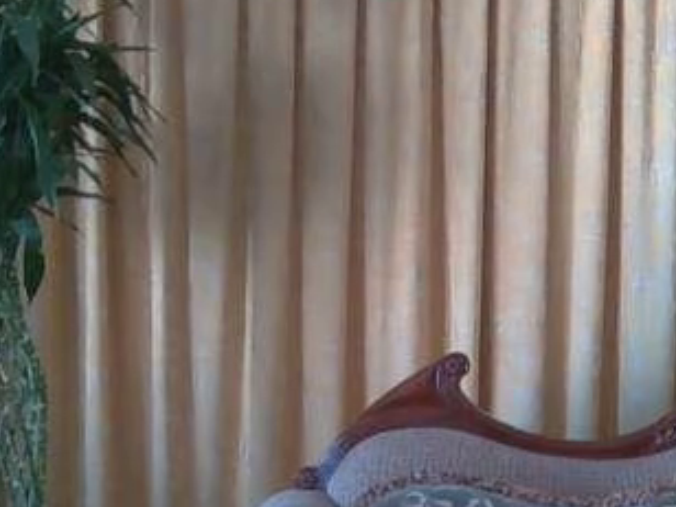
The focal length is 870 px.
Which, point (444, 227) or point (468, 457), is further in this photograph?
point (444, 227)

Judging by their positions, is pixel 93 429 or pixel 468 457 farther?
pixel 93 429

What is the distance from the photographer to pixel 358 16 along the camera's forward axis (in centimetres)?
247.1

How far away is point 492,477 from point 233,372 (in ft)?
3.301

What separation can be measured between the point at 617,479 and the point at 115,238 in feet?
5.102

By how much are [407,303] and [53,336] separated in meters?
1.023

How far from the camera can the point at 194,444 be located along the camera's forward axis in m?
2.487

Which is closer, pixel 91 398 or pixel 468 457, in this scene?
pixel 468 457

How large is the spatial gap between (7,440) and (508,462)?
105.3cm

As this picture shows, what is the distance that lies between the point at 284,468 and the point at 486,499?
3.263ft

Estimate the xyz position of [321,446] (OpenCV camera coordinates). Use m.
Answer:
(-0.046, 0.552, 2.434)

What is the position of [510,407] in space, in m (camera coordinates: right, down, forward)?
(0.476, 0.425, 2.331)

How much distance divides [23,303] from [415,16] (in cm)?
127.7

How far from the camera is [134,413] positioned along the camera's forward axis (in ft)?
8.223

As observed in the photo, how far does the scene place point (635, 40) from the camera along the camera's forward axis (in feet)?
7.705

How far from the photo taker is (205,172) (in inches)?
99.01

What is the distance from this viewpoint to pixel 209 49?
2525mm

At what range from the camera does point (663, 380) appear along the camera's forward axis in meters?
2.281

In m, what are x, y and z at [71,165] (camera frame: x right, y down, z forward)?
(-0.564, -0.181, 1.922)

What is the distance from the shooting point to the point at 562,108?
2372mm

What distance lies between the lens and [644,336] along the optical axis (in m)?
2.298
